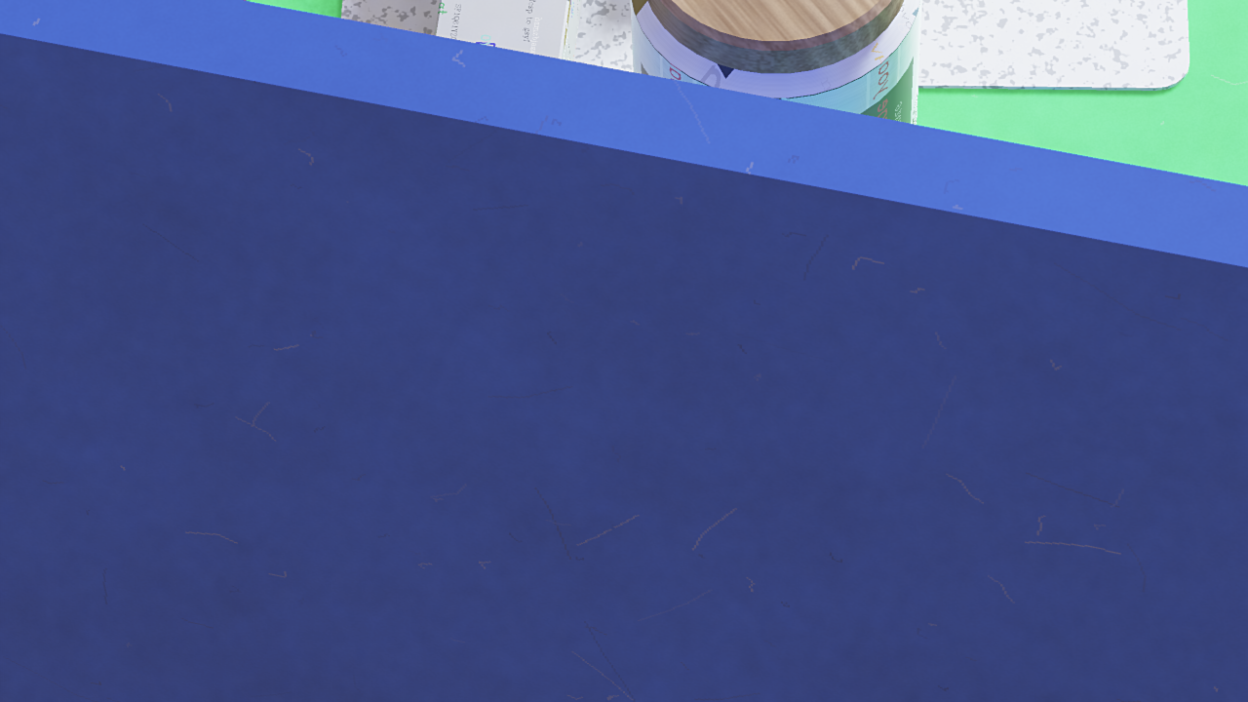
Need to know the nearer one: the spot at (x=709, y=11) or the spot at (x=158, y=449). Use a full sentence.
Between the spot at (x=709, y=11) and the spot at (x=158, y=449), the lens is nearest to the spot at (x=158, y=449).
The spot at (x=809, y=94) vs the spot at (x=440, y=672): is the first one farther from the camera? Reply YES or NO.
YES.
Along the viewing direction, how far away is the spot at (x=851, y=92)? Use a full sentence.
From the viewpoint of this photo, the spot at (x=851, y=92) is 136 centimetres away.
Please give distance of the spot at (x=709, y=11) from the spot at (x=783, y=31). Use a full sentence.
The 3D distance between the spot at (x=709, y=11) and the spot at (x=783, y=31) comes to 2 centimetres.
